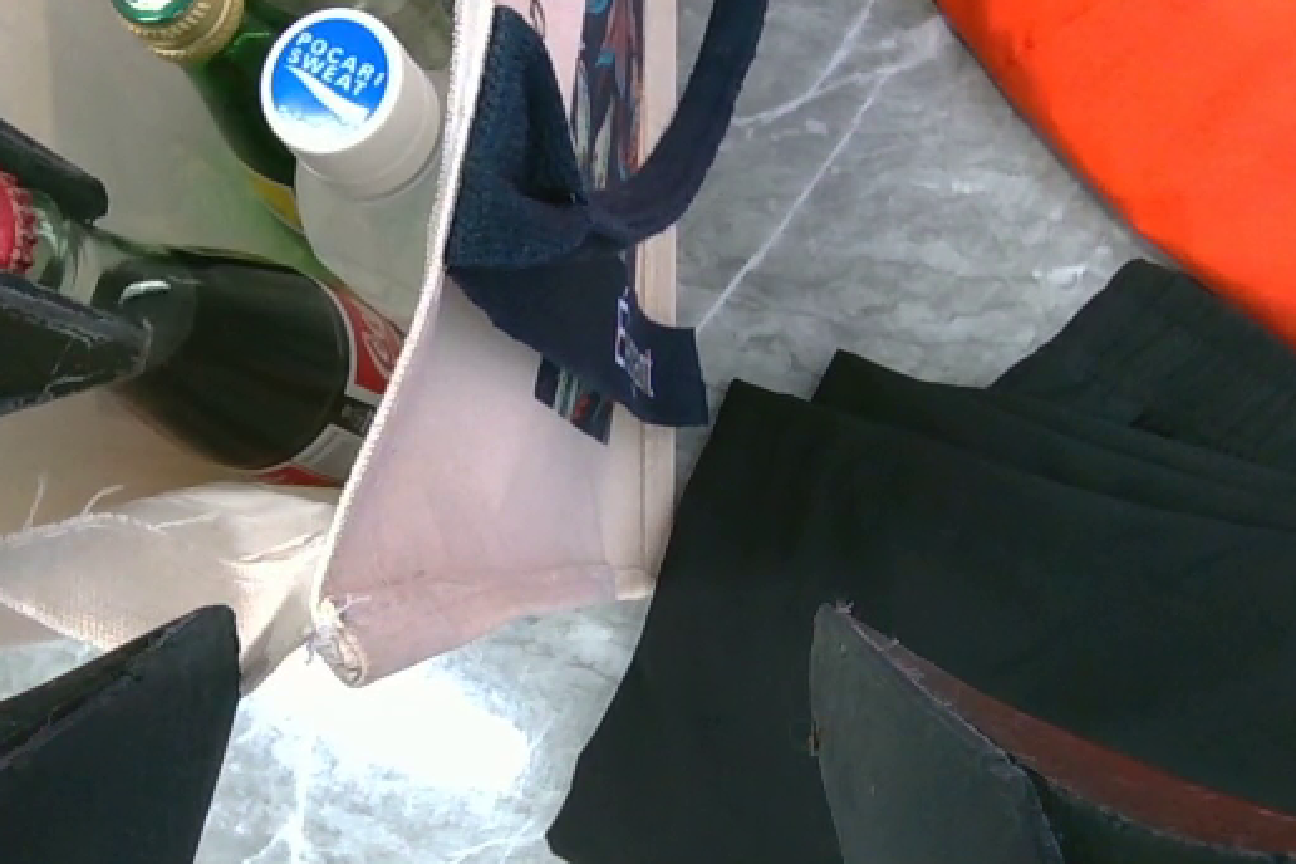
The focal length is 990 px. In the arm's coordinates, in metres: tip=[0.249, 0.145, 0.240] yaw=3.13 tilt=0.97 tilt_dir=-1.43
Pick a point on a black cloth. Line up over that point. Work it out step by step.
Black cloth: at (1123, 578)
Spot straight below the gripper: (675, 605)
Offset right in the image ≈ 0.144 m
Offset up in the image ≈ 0.010 m
Image right, in the arm's axes = (cos(yaw), sin(yaw)) = (cos(3.13), sin(3.13)) = (-1.000, 0.012)
Image up, in the arm's axes = (-sin(yaw), cos(yaw)) = (-0.012, -1.000)
Move = offset right × image right + offset up × image up = 0.144 × (-1.000, 0.012) + 0.010 × (-0.012, -1.000) = (-0.144, -0.008) m
Target = tip + move = (0.249, 0.145) + (-0.144, -0.008) = (0.105, 0.137) m
Length of the move = √((-0.144)² + (-0.008)²) = 0.144 m
Lined up already (within 0.02 m)? 0.144 ≥ 0.02, so no
